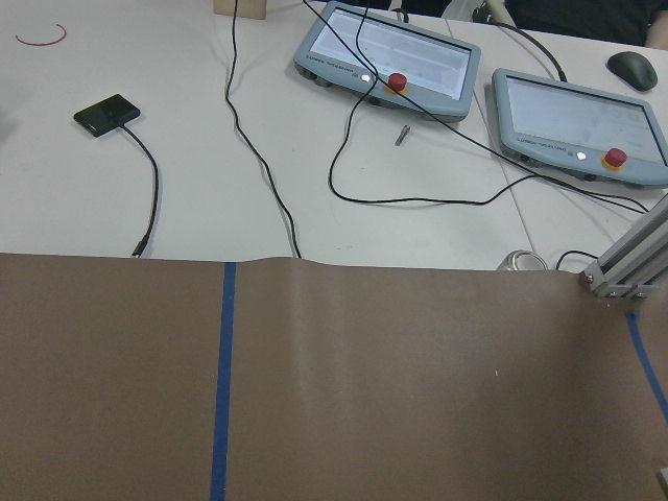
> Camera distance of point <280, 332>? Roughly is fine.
42 cm
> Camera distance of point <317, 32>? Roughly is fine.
83 cm
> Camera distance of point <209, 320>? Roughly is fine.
41 cm
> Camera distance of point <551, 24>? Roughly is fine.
133 cm
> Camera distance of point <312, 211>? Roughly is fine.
65 cm
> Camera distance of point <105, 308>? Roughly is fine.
40 cm
